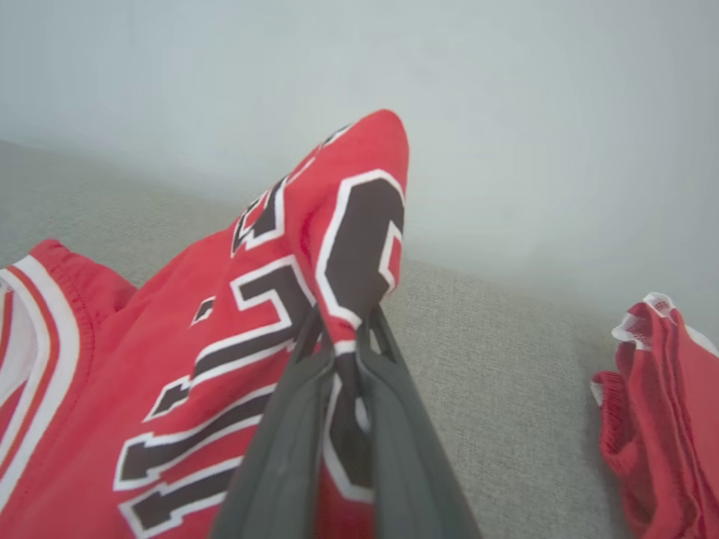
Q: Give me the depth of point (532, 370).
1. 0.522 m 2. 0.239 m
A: 2
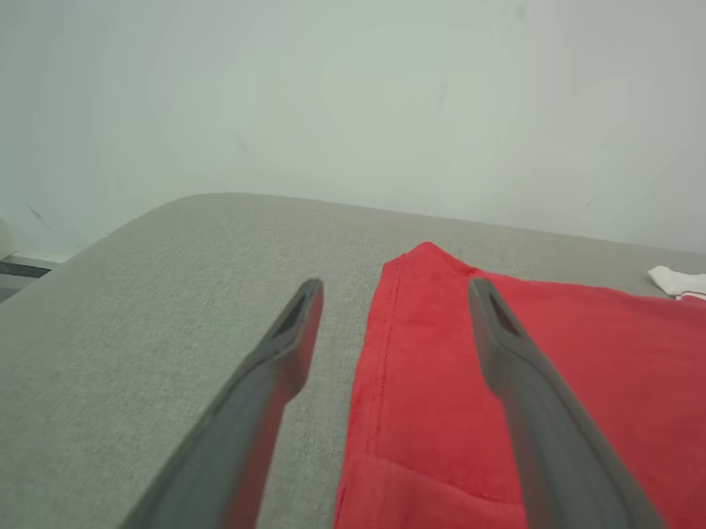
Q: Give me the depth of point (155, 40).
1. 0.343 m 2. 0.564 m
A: 2
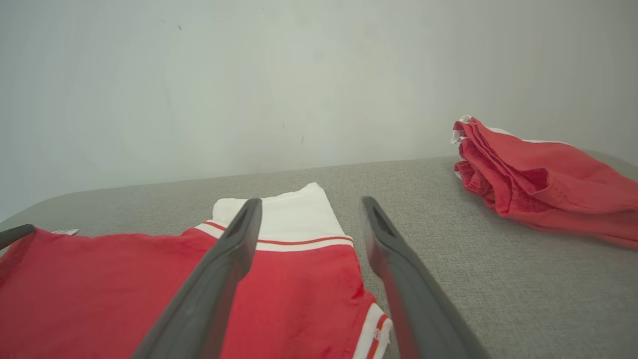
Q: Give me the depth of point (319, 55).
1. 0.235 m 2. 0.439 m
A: 2
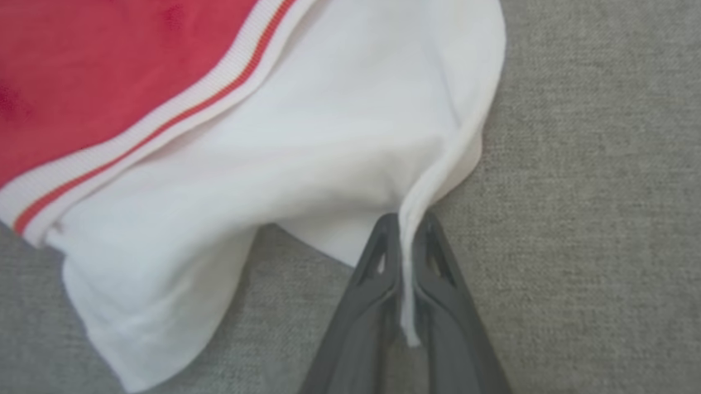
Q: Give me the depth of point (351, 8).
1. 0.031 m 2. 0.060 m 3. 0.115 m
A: 3
